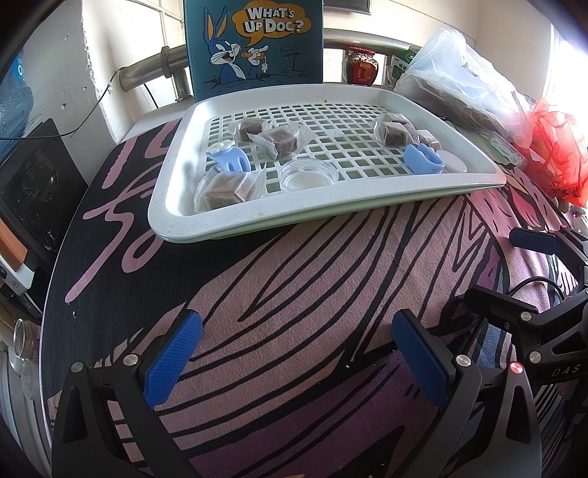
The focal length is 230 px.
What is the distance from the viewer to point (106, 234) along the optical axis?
0.147 metres

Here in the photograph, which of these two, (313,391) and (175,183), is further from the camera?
(175,183)

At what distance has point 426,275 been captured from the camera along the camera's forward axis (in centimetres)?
12.6

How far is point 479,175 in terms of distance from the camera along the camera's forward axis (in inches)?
5.33

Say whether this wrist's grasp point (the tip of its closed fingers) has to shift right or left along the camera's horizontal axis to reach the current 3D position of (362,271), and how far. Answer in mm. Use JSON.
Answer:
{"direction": "right", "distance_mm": 40}

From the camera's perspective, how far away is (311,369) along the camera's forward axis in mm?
97

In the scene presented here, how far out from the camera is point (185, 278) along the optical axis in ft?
0.416

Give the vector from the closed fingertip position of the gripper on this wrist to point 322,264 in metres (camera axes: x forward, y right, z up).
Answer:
(0.002, 0.017, 0.024)

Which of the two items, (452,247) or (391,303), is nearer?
(391,303)

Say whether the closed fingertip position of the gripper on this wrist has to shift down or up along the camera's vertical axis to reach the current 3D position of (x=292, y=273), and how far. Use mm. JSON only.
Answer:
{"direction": "up", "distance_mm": 19}

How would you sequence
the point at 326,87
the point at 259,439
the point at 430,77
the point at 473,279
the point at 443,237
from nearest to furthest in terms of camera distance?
the point at 259,439, the point at 473,279, the point at 443,237, the point at 326,87, the point at 430,77

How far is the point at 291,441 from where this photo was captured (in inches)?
2.95

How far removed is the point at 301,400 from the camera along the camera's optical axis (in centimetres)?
8.8

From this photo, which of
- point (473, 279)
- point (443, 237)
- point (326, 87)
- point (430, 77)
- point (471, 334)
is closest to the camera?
point (471, 334)

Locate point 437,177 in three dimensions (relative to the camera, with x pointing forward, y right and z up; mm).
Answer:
(126, 97, 47)

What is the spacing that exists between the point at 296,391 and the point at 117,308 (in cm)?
12.3

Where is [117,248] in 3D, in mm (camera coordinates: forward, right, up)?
(139, -142, -2)

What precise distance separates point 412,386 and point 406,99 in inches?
14.04

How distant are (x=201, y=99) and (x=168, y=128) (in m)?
0.123

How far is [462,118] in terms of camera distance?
0.935 ft

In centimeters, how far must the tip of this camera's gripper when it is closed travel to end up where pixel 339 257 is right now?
3.9

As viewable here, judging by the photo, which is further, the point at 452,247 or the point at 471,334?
the point at 452,247

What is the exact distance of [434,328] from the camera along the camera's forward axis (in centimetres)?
10.5

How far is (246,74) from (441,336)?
46.8 centimetres

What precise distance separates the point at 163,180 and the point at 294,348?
0.133 m

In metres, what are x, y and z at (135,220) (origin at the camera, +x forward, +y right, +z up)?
(0.156, -0.136, 0.022)

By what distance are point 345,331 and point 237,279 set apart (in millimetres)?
67
